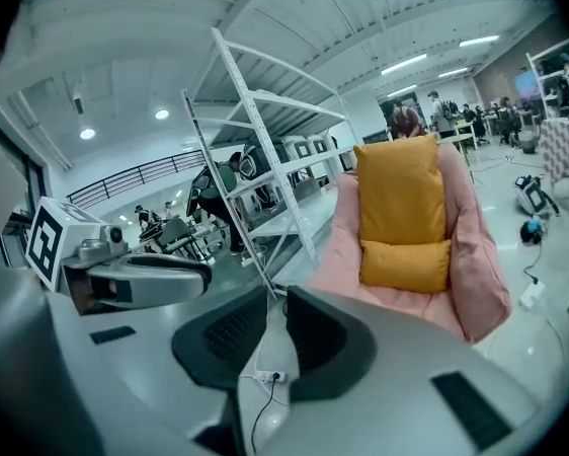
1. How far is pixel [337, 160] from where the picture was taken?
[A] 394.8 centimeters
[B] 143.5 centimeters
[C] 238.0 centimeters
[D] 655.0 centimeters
[C]
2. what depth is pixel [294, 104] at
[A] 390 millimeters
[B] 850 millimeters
[B]
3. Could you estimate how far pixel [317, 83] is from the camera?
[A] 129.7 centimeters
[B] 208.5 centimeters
[A]
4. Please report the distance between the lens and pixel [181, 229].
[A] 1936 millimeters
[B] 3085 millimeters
[A]
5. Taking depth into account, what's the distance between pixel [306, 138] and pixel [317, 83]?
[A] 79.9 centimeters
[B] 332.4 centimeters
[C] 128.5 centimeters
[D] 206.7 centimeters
[A]
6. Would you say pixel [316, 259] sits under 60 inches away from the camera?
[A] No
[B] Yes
[B]
